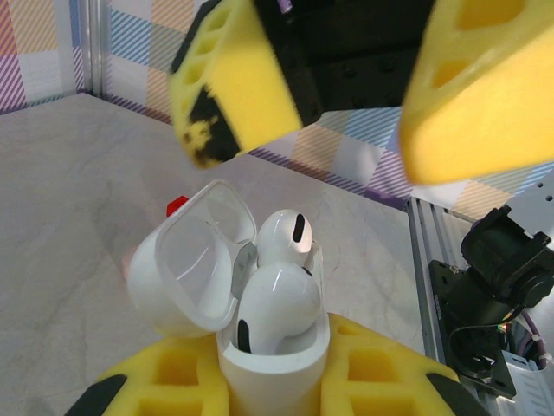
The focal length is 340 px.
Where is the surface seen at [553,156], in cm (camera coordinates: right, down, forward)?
(5.4, -1.0, 6.4)

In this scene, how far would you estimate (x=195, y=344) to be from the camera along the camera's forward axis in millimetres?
67

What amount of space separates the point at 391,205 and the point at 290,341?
0.716m

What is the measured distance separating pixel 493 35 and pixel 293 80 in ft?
0.301

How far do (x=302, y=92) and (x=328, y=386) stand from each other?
12.0cm

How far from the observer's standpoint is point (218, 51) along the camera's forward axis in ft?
0.355

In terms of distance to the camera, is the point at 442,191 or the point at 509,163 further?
the point at 442,191

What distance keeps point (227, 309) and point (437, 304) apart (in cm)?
45.3

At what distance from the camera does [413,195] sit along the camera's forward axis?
70.8 centimetres

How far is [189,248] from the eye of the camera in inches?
2.62

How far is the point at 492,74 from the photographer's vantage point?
0.053 metres

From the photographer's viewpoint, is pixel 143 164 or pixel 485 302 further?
pixel 143 164

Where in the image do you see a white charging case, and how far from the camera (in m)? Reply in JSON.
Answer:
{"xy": [270, 372], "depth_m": 0.054}

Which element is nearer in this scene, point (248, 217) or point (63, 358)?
point (248, 217)

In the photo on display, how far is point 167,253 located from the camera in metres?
0.060

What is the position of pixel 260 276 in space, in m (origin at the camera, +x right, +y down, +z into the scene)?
(-0.002, 0.013, 0.064)

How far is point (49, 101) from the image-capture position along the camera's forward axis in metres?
0.640

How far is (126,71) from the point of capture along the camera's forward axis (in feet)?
2.435
